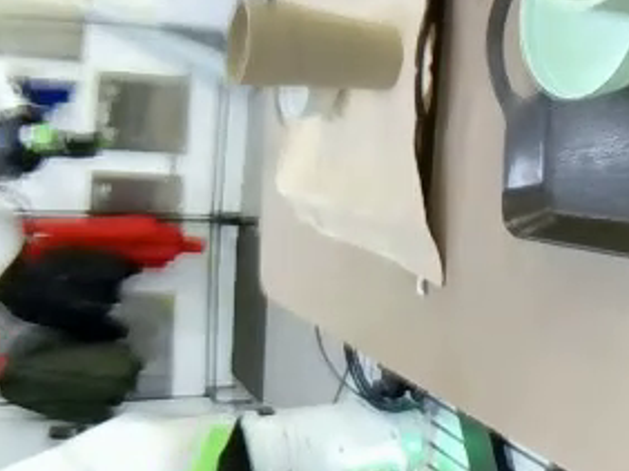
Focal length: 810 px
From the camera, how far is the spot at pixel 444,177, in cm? 69.3 cm
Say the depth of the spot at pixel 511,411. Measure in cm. 59.3 cm
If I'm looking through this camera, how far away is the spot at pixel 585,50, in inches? 17.9 in
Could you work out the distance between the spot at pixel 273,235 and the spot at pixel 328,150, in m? 0.282 m
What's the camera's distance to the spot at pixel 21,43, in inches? 156.5 in
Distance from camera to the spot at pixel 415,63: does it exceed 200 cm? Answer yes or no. no
